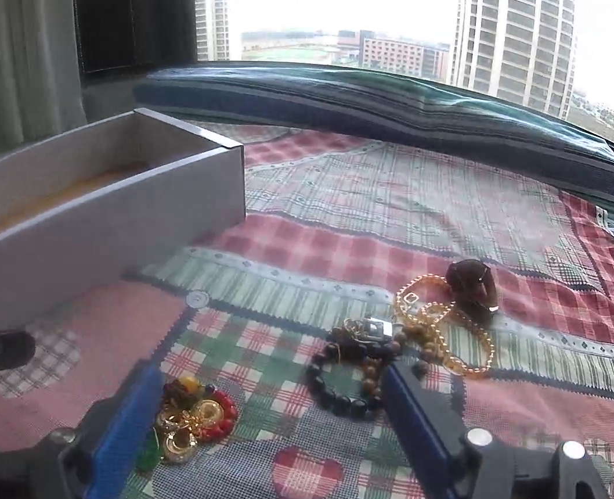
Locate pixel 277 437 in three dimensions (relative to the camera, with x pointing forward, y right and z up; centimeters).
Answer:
(22.2, -1.8, -13.0)

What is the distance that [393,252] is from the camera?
408mm

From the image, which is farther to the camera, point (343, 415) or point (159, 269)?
point (159, 269)

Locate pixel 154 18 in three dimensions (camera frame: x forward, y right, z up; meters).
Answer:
(0.804, -0.416, 0.676)

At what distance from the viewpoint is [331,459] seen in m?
0.213

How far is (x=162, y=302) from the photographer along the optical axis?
321mm

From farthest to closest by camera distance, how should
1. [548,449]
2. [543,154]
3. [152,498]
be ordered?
[543,154] > [548,449] > [152,498]

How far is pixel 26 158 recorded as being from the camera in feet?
1.412

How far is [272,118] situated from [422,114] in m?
0.314

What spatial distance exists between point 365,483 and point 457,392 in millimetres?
106

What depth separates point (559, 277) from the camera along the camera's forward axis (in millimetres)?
393

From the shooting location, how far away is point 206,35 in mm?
826

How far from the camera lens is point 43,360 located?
243 mm

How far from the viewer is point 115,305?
1.019ft

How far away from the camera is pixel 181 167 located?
34.4cm

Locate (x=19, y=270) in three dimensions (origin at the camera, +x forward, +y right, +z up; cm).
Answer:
(25.0, -26.3, -1.7)

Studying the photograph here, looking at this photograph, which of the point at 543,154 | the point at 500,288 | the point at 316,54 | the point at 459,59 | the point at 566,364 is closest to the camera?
the point at 566,364

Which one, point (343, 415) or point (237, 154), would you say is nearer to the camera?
point (343, 415)

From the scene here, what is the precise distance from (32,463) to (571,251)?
61.8 centimetres

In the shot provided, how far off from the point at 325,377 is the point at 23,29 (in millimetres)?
1102

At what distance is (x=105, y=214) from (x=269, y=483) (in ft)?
0.897

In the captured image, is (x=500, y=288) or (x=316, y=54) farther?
(x=316, y=54)

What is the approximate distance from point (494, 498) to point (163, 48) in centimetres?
109.0
